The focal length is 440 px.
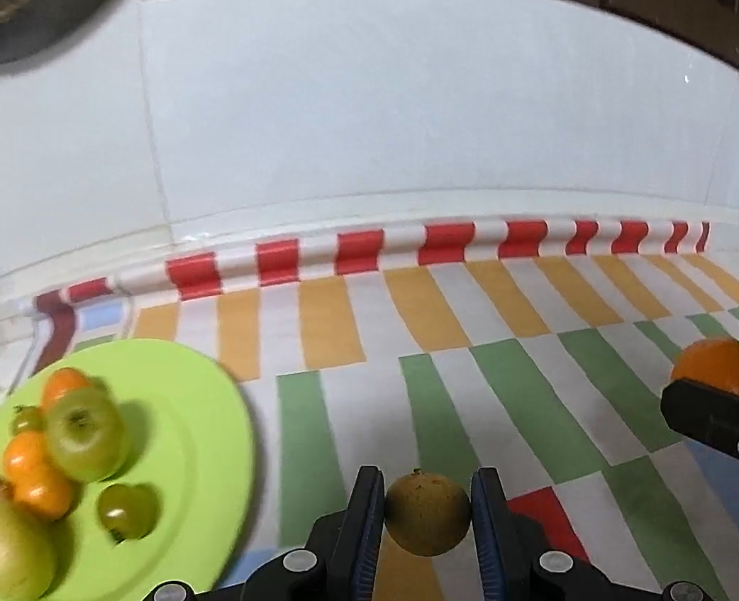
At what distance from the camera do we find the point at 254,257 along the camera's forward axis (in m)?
0.333

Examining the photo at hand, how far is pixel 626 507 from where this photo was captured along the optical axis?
0.576 ft

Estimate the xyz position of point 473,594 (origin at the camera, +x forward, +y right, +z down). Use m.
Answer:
(0.149, 0.041, 0.123)

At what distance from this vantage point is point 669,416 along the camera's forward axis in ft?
0.378

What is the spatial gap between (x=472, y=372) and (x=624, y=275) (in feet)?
0.730

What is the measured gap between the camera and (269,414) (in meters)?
0.241

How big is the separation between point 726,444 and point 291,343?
25.7 cm

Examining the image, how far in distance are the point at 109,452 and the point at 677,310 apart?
441 millimetres

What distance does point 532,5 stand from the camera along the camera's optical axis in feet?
0.924

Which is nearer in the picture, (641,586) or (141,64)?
(641,586)

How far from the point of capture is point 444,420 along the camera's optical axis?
0.767 ft

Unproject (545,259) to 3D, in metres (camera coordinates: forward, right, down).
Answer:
(0.391, 0.165, -0.043)

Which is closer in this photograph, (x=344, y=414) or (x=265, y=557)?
(x=265, y=557)

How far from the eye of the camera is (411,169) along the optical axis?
0.352 meters

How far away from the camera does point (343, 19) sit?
0.273 meters

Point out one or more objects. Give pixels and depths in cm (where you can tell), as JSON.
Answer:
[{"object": "green plate", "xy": [206, 427], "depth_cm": 21.6}, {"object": "green apple", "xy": [86, 438], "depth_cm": 17.6}, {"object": "pear-like yellow-green fruit", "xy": [12, 551]}, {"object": "dull brownish-green fruit", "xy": [429, 512], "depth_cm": 10.5}]

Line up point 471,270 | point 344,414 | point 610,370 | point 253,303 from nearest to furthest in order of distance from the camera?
1. point 344,414
2. point 610,370
3. point 253,303
4. point 471,270

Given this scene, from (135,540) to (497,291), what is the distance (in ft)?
1.004
